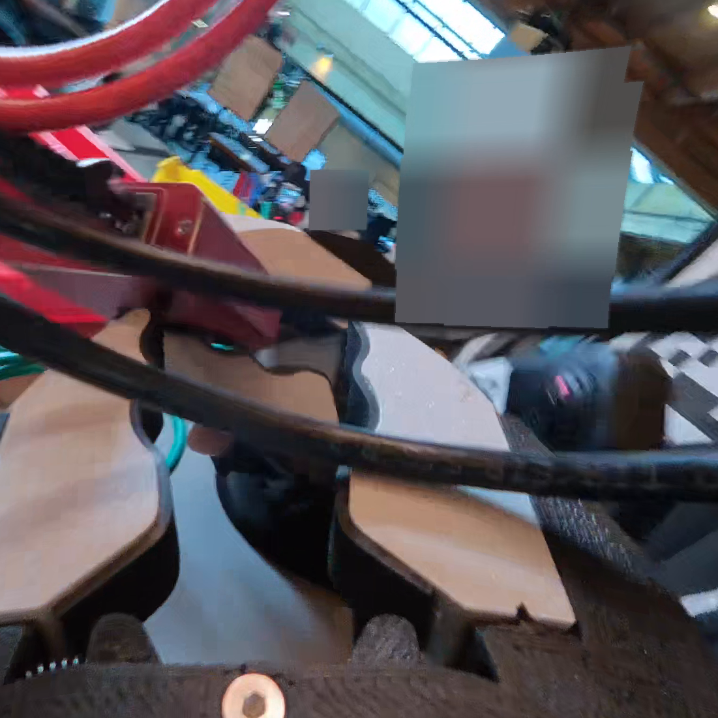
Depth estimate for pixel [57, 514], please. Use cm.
Its depth is about 6.6 centimeters.
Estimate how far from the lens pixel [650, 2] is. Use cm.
Maybe 434.7 centimeters.
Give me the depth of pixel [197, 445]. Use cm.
Pixel [197, 445] sits about 18.5 centimeters away.
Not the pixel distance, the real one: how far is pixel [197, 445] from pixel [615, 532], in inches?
It's about 5.5 inches.
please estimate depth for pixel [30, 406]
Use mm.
Roughly 83 millimeters from the viewpoint.
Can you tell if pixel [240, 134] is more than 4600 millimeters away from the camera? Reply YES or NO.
NO.
